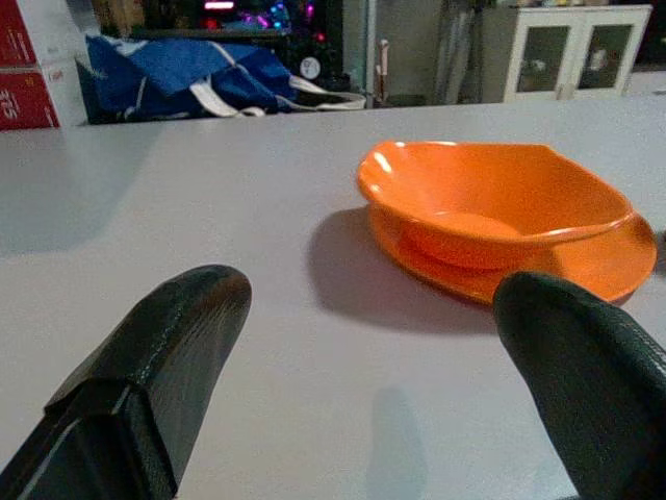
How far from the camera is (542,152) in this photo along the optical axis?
0.35 metres

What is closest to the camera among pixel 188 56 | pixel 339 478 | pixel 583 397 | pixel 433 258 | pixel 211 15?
pixel 583 397

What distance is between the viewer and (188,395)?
74 millimetres

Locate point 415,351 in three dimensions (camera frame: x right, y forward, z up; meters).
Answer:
(0.043, 0.228, -0.055)

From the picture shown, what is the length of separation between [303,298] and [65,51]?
0.72m

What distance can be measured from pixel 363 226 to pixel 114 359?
0.966ft

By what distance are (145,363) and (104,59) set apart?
0.84 metres

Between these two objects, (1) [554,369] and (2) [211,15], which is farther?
(2) [211,15]

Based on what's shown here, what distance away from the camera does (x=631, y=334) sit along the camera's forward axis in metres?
0.07

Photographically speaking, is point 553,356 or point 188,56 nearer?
point 553,356

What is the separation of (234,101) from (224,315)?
79.8cm

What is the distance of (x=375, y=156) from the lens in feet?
1.12

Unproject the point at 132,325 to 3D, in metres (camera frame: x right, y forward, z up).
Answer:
(-0.033, 0.069, -0.012)

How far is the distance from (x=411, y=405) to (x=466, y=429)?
2.6cm

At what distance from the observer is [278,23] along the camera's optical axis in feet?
3.78

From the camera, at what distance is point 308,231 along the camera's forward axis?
1.135 feet

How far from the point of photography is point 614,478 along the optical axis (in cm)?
6.6

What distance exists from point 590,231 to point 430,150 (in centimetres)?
16.7

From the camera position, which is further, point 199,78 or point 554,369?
point 199,78

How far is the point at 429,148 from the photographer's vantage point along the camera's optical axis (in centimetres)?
37.0

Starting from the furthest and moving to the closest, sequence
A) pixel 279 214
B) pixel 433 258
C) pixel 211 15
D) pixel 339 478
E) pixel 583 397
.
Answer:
pixel 211 15 → pixel 279 214 → pixel 433 258 → pixel 339 478 → pixel 583 397

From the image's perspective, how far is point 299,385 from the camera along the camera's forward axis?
0.681 ft

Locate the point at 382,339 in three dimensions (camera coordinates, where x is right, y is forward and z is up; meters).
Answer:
(0.026, 0.237, -0.050)
